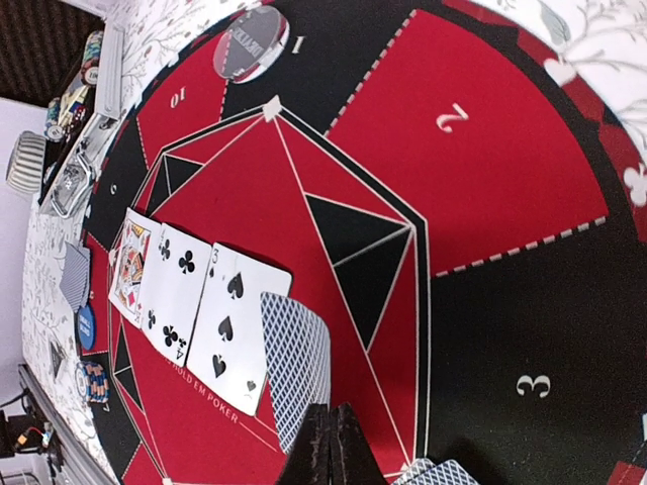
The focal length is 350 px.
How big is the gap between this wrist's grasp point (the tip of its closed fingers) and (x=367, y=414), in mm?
56

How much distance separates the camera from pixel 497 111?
127 mm

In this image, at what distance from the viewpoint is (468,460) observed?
0.115 m

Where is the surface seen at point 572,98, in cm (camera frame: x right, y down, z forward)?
(10.4, -5.9, 11.0)

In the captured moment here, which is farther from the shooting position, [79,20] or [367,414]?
[79,20]

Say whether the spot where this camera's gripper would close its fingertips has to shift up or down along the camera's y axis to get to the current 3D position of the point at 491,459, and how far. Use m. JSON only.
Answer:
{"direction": "down", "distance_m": 0.037}

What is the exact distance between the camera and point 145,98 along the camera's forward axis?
280 mm

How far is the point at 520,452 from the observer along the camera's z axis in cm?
10.5

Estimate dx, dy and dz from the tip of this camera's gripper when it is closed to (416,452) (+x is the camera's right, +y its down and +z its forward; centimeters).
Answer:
(3.8, 4.0, 3.4)

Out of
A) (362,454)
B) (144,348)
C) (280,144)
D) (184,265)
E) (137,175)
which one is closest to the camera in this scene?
(362,454)

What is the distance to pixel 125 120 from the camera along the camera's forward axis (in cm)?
29.5

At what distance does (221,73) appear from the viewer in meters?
0.209

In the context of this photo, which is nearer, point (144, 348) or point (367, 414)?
point (367, 414)

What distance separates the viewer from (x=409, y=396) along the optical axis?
0.434ft

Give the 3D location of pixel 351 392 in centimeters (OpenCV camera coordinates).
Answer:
(1.2, 6.9, 14.5)

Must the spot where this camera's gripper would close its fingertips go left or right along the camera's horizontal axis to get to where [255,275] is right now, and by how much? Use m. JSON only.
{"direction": "left", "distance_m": 0.038}

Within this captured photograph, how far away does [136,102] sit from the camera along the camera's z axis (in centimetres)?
28.9

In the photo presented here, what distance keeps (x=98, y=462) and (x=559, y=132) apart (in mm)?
497

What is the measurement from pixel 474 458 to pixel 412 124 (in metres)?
0.148

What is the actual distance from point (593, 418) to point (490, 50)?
0.537 feet

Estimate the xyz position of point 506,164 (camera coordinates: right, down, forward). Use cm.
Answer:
(7.3, -3.1, 12.4)

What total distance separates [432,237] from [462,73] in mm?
78

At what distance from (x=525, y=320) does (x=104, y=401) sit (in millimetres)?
352

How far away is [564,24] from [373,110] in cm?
10.8

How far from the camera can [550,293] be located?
0.110m

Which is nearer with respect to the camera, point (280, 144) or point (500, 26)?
point (500, 26)

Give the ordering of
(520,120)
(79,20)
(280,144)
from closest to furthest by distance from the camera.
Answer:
(520,120)
(280,144)
(79,20)
